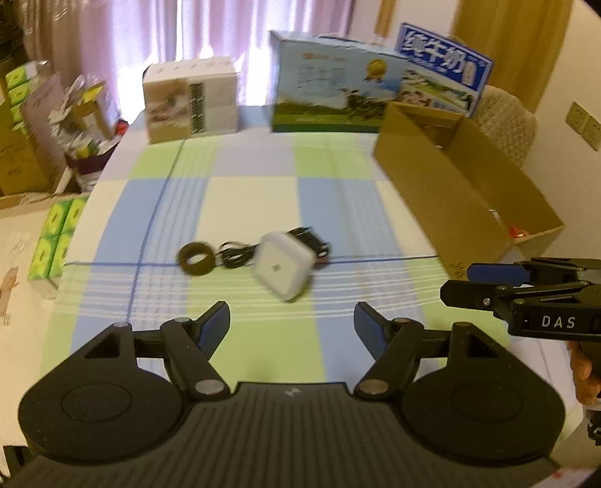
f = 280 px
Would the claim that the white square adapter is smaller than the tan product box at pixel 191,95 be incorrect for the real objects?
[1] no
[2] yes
[1]
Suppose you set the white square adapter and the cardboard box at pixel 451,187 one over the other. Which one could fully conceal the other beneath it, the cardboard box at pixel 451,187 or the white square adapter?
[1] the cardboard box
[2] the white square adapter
[1]
